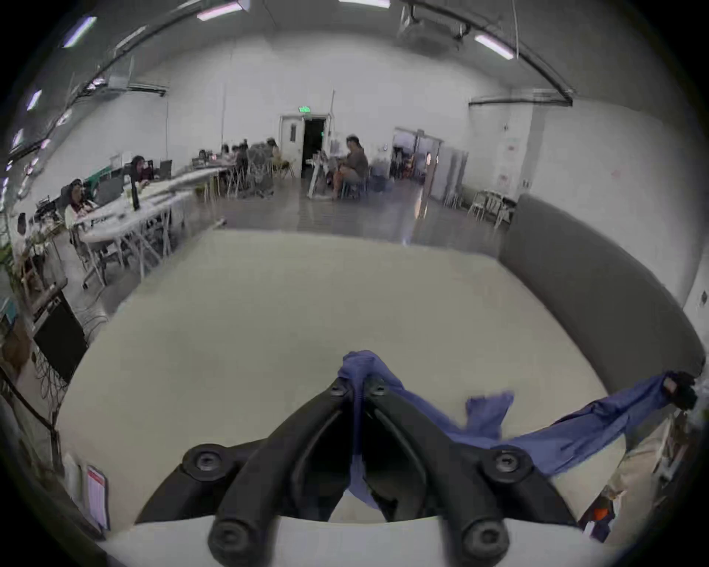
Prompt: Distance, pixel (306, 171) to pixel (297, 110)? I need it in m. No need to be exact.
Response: about 2.05 metres

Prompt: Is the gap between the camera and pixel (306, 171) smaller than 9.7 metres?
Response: yep

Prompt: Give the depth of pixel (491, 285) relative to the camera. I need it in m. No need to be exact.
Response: about 0.94 metres

